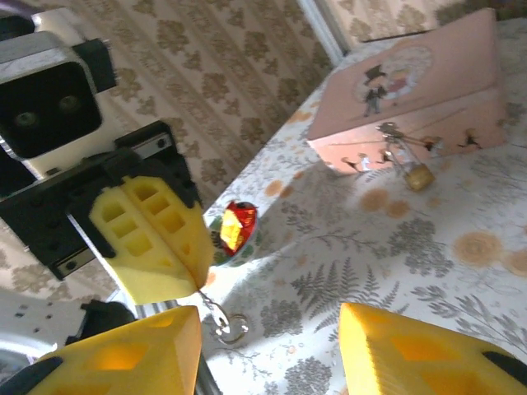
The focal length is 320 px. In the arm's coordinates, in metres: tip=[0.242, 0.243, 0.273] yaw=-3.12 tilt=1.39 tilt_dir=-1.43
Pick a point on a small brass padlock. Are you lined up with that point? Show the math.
Small brass padlock: at (418, 176)
Where the gripper would land if lowered straight down: below the picture
Gap right in the picture ≈ 0.077 m
Gap up in the picture ≈ 0.270 m
Picture right, in the arm's axes = (cos(yaw), sin(yaw)) = (cos(-3.12), sin(-3.12)) = (-1.000, -0.022)
Picture up, in the arm's axes = (-sin(yaw), cos(yaw)) = (0.022, -1.000)
Move = gap right * picture right + gap up * picture up = 0.077 * (-1.000, -0.022) + 0.270 * (0.022, -1.000) = (-0.071, -0.272) m
Goal = tip + move = (0.242, 0.243) + (-0.071, -0.272) = (0.171, -0.029) m
Length of the move = sqrt((-0.071)^2 + (-0.272)^2) = 0.281 m
Lined up (within 0.02 m)? 0.281 >= 0.02, so no
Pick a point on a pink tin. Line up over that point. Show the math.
Pink tin: at (412, 90)
Where the gripper would land if lowered straight down: below the picture
Gap right in the picture ≈ 0.116 m
Gap up in the picture ≈ 0.333 m
Picture right, in the arm's axes = (cos(yaw), sin(yaw)) = (cos(-3.12), sin(-3.12)) = (-1.000, -0.022)
Picture up, in the arm's axes = (-sin(yaw), cos(yaw)) = (0.022, -1.000)
Move = gap right * picture right + gap up * picture up = 0.116 * (-1.000, -0.022) + 0.333 * (0.022, -1.000) = (-0.109, -0.336) m
Goal = tip + move = (0.242, 0.243) + (-0.109, -0.336) = (0.133, -0.093) m
Length of the move = sqrt((-0.109)^2 + (-0.336)^2) = 0.353 m
Lined up before moving (within 0.02 m)? 0.353 >= 0.02, so no
